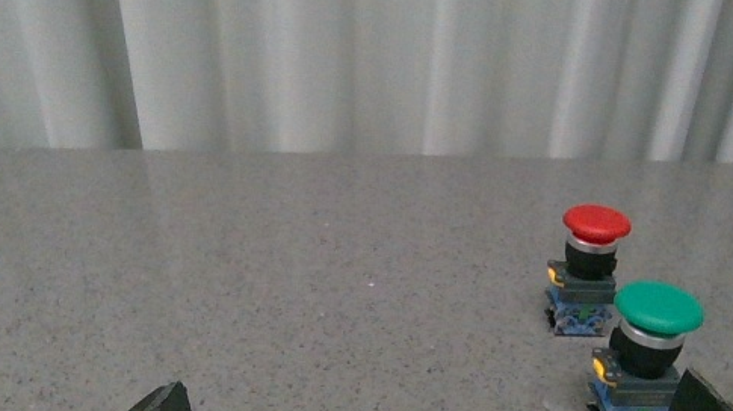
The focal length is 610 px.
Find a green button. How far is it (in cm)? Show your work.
Location: (659, 307)
Opposite edges: (617, 308), (702, 308)
Size in pixels = 702 - 617 = 85 px
Real size: about 3.6 cm
Distance from the camera = focal length * real size / size in pixels = 610 * 3.6 / 85 = 25.8 cm
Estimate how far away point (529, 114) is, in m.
0.67
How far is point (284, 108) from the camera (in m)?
0.66
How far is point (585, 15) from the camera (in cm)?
60.0
